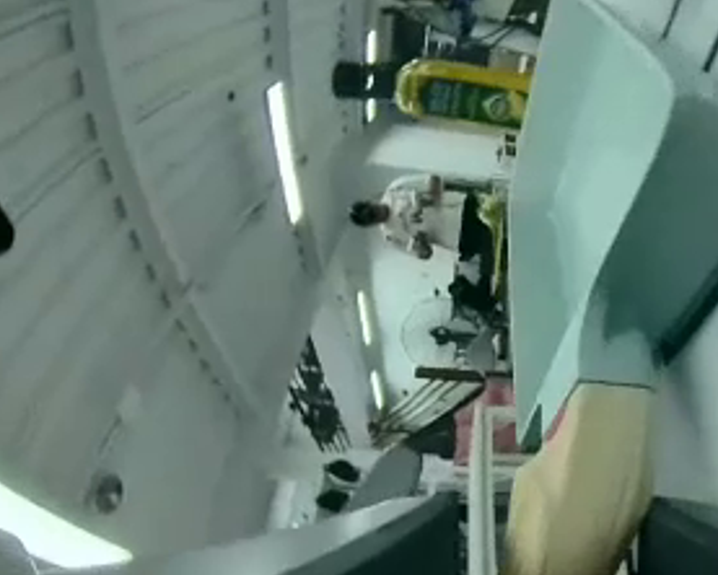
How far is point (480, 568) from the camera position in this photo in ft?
4.116

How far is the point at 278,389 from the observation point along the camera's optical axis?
4424 mm

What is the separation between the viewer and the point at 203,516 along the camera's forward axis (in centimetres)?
338.3

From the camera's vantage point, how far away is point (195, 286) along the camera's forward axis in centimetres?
303.4

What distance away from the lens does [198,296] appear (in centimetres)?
308.0

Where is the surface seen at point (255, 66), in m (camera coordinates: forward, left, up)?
(3.600, 1.059, 1.965)

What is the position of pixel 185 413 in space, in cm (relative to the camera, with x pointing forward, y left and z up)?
(328.3, 143.9, -96.0)

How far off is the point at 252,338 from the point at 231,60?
2.572 m

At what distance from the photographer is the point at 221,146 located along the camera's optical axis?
345.0 cm

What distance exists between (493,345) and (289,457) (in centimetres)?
228.5

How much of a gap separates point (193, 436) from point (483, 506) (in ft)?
8.953

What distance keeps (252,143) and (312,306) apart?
2098 millimetres

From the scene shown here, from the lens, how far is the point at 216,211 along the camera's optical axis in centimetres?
353.9

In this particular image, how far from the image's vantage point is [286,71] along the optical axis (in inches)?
151.41

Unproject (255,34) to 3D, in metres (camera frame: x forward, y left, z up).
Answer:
(3.436, 1.070, 2.184)

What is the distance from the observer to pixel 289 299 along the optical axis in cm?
515.1
